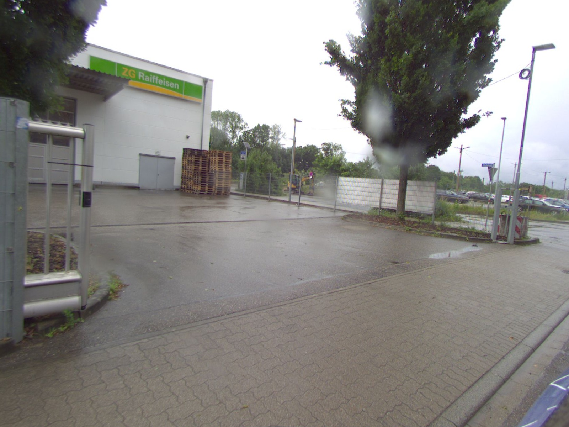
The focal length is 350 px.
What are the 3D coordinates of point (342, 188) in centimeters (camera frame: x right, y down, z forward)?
(283, -118, 1738)

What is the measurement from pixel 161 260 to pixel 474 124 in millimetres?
11671

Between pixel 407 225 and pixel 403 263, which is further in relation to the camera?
pixel 407 225

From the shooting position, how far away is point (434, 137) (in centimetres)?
1244

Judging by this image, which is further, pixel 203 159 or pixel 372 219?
pixel 203 159

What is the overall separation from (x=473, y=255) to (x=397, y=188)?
24.2 feet

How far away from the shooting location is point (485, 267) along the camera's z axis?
22.3 ft

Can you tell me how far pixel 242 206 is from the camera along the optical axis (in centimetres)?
1743

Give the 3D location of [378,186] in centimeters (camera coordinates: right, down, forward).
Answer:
(422, -118, 1590)

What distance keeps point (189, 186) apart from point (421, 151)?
15.4 meters

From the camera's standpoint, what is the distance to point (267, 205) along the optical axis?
59.8 ft

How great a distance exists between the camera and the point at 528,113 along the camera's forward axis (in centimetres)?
1215

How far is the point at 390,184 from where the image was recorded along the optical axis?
15492 millimetres

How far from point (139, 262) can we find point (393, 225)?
9602 millimetres

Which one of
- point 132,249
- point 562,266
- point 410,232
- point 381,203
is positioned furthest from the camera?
point 381,203

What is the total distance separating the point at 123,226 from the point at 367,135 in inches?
384

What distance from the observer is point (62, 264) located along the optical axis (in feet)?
14.7

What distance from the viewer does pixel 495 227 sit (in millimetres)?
11322

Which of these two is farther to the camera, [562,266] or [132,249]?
[562,266]

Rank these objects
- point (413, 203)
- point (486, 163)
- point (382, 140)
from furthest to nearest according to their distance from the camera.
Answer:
point (486, 163) → point (413, 203) → point (382, 140)

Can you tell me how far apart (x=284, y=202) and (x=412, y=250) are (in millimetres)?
13347

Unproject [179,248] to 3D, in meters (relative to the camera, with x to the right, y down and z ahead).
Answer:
(-2.00, 0.65, 6.67)

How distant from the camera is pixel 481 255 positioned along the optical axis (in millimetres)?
8223
